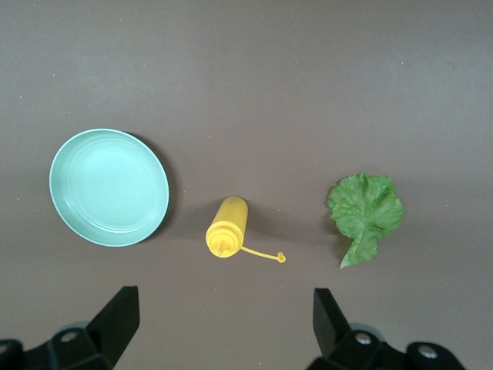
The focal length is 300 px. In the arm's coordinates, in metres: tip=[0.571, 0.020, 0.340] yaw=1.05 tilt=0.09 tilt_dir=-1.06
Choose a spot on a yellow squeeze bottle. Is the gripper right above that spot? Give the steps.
Yellow squeeze bottle: pixel (225, 237)
Where the gripper would land: (248, 183)
Gap right in the image: about -0.024 m
Gap up in the image: about -0.038 m
Image right, in the arm's axes = (cos(yaw), sin(yaw)) = (cos(1.05), sin(1.05)) = (0.498, 0.867)
Image up, in the arm's axes = (-sin(yaw), cos(yaw)) = (-0.867, 0.498)
Move = gap right * image right + gap up * image up = -0.024 * (0.498, 0.867) + (-0.038) * (-0.867, 0.498) = (0.021, -0.040) m
Goal = tip + move = (0.571, 0.020) + (0.021, -0.040) = (0.592, -0.020) m
Length of the move = sqrt(0.021^2 + (-0.040)^2) = 0.045 m
Lined up (within 0.02 m)? 0.045 >= 0.02, so no
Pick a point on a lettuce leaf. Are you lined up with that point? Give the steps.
Lettuce leaf: pixel (367, 208)
Where the gripper would land: (248, 183)
Gap right in the image: about 0.194 m
Gap up in the image: about -0.041 m
Image right, in the arm's axes = (cos(yaw), sin(yaw)) = (cos(1.05), sin(1.05)) = (0.498, 0.867)
Image up, in the arm's axes = (-sin(yaw), cos(yaw)) = (-0.867, 0.498)
Move = gap right * image right + gap up * image up = 0.194 * (0.498, 0.867) + (-0.041) * (-0.867, 0.498) = (0.132, 0.148) m
Goal = tip + move = (0.571, 0.020) + (0.132, 0.148) = (0.703, 0.168) m
Length of the move = sqrt(0.132^2 + 0.148^2) = 0.198 m
Lined up (within 0.02 m)? 0.198 >= 0.02, so no
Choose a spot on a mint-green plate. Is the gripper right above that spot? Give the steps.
Mint-green plate: pixel (108, 181)
Where the gripper would land: (248, 183)
Gap right in the image: about -0.236 m
Gap up in the image: about 0.006 m
Image right, in the arm's axes = (cos(yaw), sin(yaw)) = (cos(1.05), sin(1.05)) = (0.498, 0.867)
Image up, in the arm's axes = (-sin(yaw), cos(yaw)) = (-0.867, 0.498)
Move = gap right * image right + gap up * image up = -0.236 * (0.498, 0.867) + 0.006 * (-0.867, 0.498) = (-0.123, -0.202) m
Goal = tip + move = (0.571, 0.020) + (-0.123, -0.202) = (0.448, -0.182) m
Length of the move = sqrt((-0.123)^2 + (-0.202)^2) = 0.237 m
Lined up (within 0.02 m)? 0.237 >= 0.02, so no
